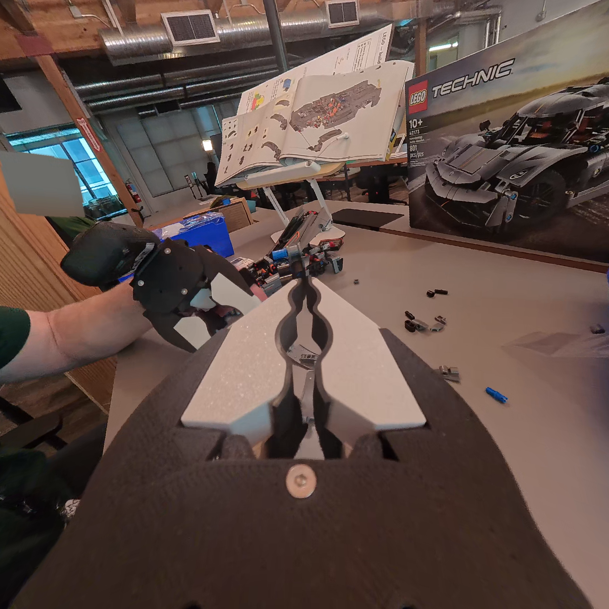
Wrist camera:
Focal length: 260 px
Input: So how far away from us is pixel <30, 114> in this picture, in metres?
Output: ~4.490 metres
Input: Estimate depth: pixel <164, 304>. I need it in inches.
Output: ~9.7 inches
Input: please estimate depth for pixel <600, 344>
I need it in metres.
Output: ~0.234 metres
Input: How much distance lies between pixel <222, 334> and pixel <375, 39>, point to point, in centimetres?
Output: ~72.7 centimetres
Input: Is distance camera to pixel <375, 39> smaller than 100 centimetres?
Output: yes
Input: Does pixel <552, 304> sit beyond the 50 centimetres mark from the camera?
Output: no
